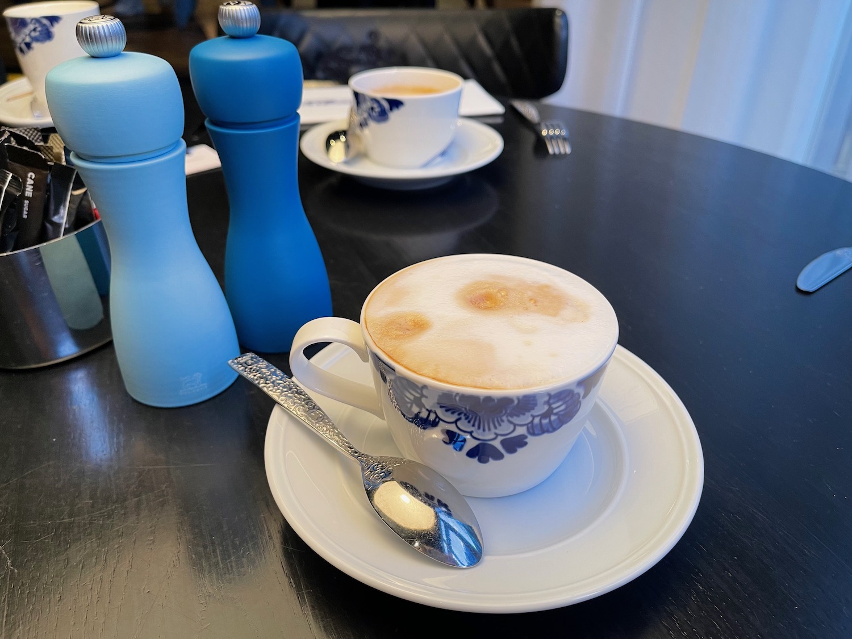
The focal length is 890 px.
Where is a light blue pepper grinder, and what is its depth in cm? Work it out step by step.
Pixel: (144, 216)
Endpoints: (96, 15), (188, 404)
Size in pixels = sqrt((188 - 96)**2 + (404 - 15)**2) = 400 px
Physical size ~ 16.2 cm
Depth = focal length * physical size / size in pixels = 890 * 16.2 / 400 = 36.0 cm
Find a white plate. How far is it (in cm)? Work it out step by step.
Pixel: (524, 528)
Endpoints: (282, 511), (698, 494)
Size in pixels = sqrt((698 - 282)**2 + (511 - 494)**2) = 416 px
Physical size ~ 15.6 cm
Depth = focal length * physical size / size in pixels = 890 * 15.6 / 416 = 33.4 cm
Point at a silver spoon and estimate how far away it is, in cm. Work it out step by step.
Pixel: (385, 479)
Endpoints: (240, 356), (480, 557)
Size in pixels = sqrt((480 - 240)**2 + (557 - 356)**2) = 313 px
Physical size ~ 11.8 cm
Depth = focal length * physical size / size in pixels = 890 * 11.8 / 313 = 33.6 cm
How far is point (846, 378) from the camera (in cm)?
41.6
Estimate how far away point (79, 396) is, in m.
0.408
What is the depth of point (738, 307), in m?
0.473
